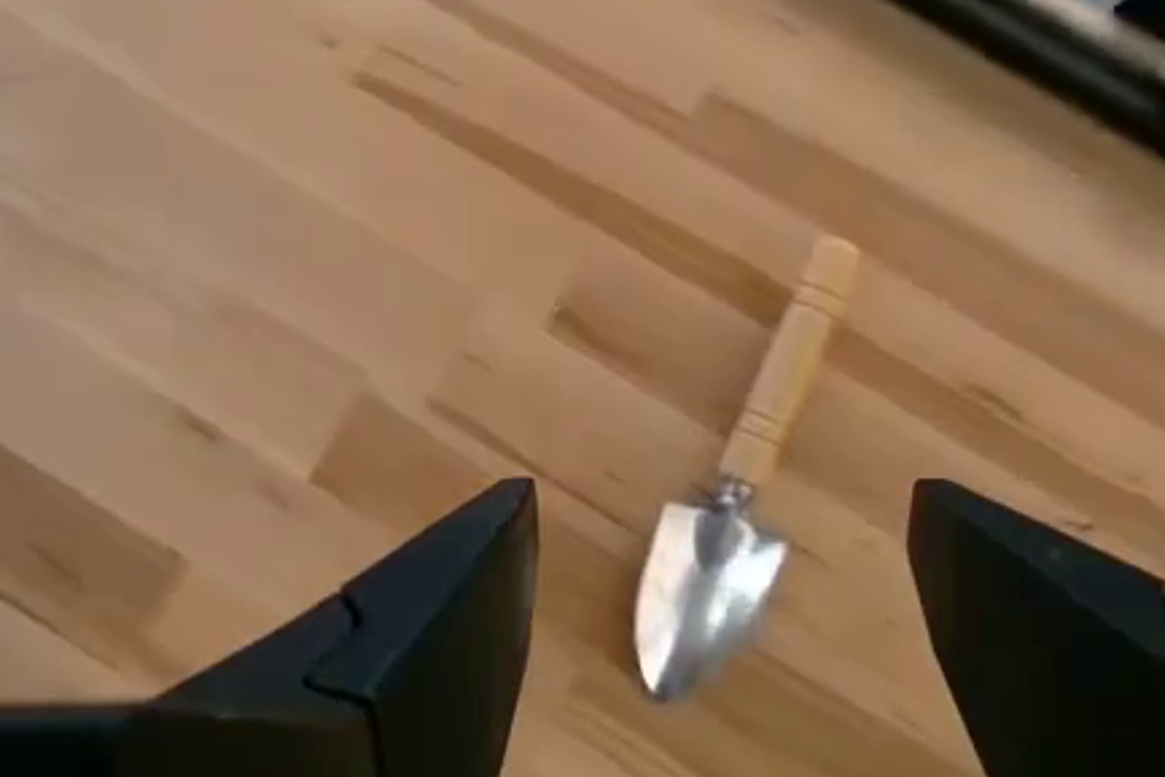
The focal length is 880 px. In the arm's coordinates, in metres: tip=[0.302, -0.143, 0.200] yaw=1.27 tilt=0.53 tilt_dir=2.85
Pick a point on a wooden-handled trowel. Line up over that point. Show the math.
Wooden-handled trowel: at (714, 560)
Spot straight below the gripper: (690, 511)
Error right in the picture ≈ 0.008 m
Error up in the picture ≈ -0.017 m
Picture right, in the arm's axes = (cos(yaw), sin(yaw)) = (cos(1.27), sin(1.27)) = (0.296, 0.955)
Picture up, in the arm's axes = (-sin(yaw), cos(yaw)) = (-0.955, 0.296)
Move = error right × picture right + error up × picture up = 0.008 × (0.296, 0.955) + (-0.017) × (-0.955, 0.296) = (0.019, 0.003) m
New position = tip + move = (0.302, -0.143) + (0.019, 0.003) = (0.321, -0.140) m
Length of the move = √(0.019² + 0.003²) = 0.019 m
Lined up already (within 0.02 m)? 0.019 < 0.02, so yes
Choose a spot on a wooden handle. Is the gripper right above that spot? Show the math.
Wooden handle: at (830, 278)
Spot straight below the gripper: (690, 511)
Error right in the picture ≈ 0.052 m
Error up in the picture ≈ 0.085 m
Picture right, in the arm's axes = (cos(yaw), sin(yaw)) = (cos(1.27), sin(1.27)) = (0.296, 0.955)
Picture up, in the arm's axes = (-sin(yaw), cos(yaw)) = (-0.955, 0.296)
Move = error right × picture right + error up × picture up = 0.052 × (0.296, 0.955) + 0.085 × (-0.955, 0.296) = (-0.066, 0.075) m
New position = tip + move = (0.302, -0.143) + (-0.066, 0.075) = (0.236, -0.068) m
Length of the move = √((-0.066)² + 0.075²) = 0.100 m
Lined up (within 0.02 m)? 0.100 ≥ 0.02, so no
